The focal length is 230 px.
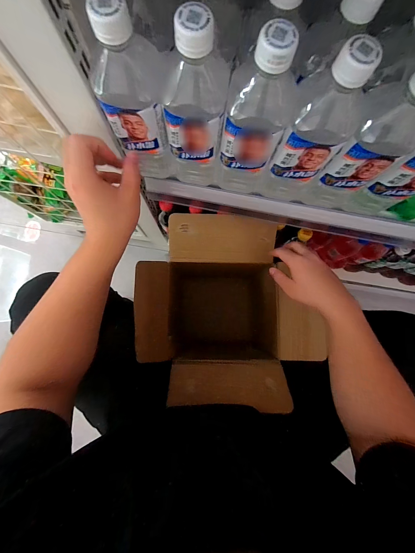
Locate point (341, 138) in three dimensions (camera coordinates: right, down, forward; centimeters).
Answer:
(13.6, -13.9, 23.4)

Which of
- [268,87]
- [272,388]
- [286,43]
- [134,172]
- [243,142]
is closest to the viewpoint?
[286,43]

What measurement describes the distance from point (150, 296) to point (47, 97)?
337 mm

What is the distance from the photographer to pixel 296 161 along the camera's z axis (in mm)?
268

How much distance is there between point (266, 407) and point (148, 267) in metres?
0.360

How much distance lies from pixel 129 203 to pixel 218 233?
11.24 inches

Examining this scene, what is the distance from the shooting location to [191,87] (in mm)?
220

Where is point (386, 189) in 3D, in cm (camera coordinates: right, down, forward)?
(22.7, -11.0, 29.3)

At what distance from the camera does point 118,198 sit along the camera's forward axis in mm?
282

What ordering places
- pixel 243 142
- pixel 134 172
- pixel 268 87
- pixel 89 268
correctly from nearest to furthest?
pixel 268 87 < pixel 243 142 < pixel 134 172 < pixel 89 268

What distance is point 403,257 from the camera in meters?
0.616

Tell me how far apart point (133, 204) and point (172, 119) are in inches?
4.28

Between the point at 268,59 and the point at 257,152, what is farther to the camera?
the point at 257,152

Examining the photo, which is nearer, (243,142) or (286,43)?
(286,43)

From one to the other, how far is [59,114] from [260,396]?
0.549 meters

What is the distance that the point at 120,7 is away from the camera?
17.2cm

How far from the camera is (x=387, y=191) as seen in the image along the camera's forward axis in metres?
0.295

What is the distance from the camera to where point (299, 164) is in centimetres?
27.3

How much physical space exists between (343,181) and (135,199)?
0.263 metres

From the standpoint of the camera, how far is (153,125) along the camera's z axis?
253mm

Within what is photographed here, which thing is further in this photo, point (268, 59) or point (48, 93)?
point (48, 93)

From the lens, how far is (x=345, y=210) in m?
0.371

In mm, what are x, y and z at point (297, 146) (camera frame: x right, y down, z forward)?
(96, -138, 247)
